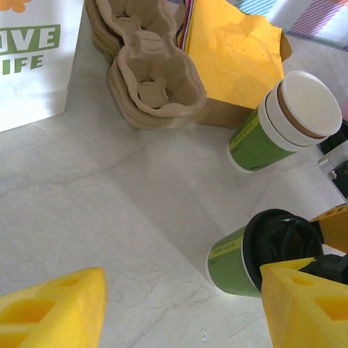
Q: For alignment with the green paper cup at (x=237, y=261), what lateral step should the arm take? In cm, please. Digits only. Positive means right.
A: 5
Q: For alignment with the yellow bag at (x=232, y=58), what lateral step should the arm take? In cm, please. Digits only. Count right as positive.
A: 9
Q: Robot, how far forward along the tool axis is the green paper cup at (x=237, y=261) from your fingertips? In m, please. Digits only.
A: 0.14
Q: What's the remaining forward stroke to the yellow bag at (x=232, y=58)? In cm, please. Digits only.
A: 43
